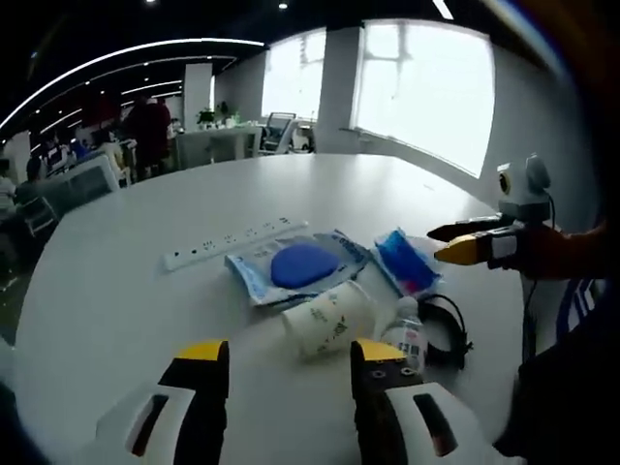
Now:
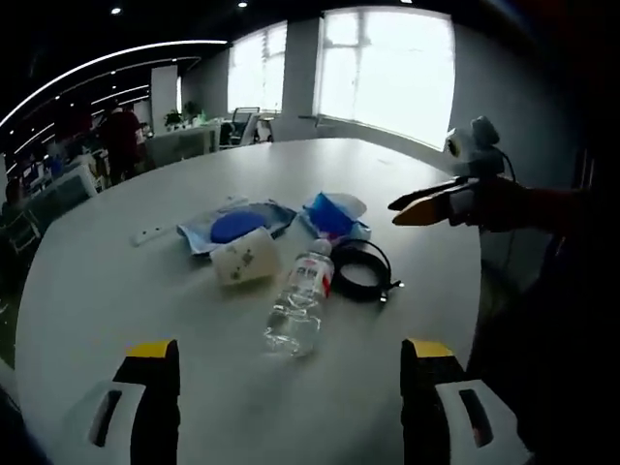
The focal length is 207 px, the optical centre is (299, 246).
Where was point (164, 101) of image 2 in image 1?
[197, 98]
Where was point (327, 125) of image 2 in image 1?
[364, 139]
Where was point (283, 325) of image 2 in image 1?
hidden
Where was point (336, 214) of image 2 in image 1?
[416, 262]
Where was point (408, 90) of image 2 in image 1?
[448, 111]
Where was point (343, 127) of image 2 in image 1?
[379, 143]
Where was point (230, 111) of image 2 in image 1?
[264, 115]
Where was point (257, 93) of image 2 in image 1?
[293, 99]
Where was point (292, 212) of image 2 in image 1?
[365, 251]
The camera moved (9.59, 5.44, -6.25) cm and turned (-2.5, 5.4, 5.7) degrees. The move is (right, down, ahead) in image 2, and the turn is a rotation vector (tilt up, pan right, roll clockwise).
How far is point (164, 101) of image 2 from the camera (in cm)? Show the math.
Same point in image 1: (197, 98)
Lens distortion: too large to triangulate
Depth ≈ 316.3 cm
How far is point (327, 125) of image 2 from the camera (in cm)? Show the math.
Same point in image 1: (364, 139)
Lens distortion: too large to triangulate
Depth ≈ 227.6 cm
